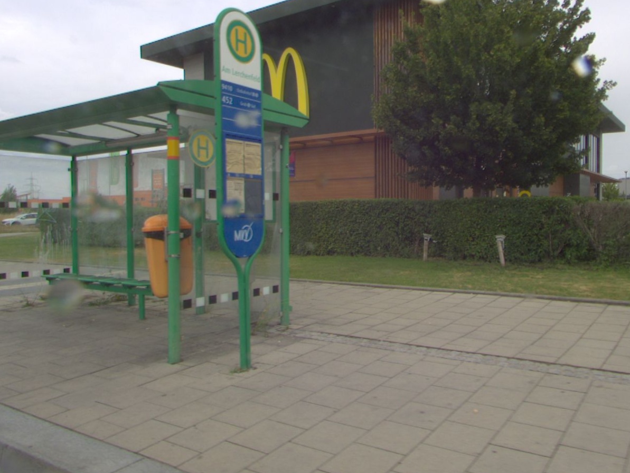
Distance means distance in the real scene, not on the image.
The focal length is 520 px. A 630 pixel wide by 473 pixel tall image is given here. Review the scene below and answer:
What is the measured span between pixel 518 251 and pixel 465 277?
240cm

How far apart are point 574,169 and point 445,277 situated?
4.92m

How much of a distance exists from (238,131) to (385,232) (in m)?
8.54

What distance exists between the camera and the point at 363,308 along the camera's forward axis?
688cm

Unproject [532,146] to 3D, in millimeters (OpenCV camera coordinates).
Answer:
(4285, -1713, 9788)

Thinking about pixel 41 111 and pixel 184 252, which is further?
pixel 41 111

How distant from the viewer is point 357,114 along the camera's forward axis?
793 inches

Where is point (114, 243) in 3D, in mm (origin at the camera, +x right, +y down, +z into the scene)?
(-7336, 260, 20139)

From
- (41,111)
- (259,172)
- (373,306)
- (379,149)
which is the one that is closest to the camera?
(259,172)

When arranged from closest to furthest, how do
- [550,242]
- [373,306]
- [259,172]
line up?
[259,172] < [373,306] < [550,242]

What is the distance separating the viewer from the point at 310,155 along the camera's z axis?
21.8 meters

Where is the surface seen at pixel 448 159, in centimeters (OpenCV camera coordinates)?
(286, -157, 1079)

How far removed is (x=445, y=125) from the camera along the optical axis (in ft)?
38.1

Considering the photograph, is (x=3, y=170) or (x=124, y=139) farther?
(x=3, y=170)

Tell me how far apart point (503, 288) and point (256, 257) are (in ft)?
14.4

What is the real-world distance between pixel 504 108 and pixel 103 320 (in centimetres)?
802

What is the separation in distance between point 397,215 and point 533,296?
5.64 metres

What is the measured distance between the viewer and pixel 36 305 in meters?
8.32

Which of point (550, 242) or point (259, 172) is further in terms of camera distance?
point (550, 242)

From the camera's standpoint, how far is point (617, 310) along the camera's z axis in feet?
19.5

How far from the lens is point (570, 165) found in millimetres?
11159

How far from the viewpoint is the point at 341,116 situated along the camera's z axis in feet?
67.8

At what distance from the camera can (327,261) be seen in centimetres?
1188
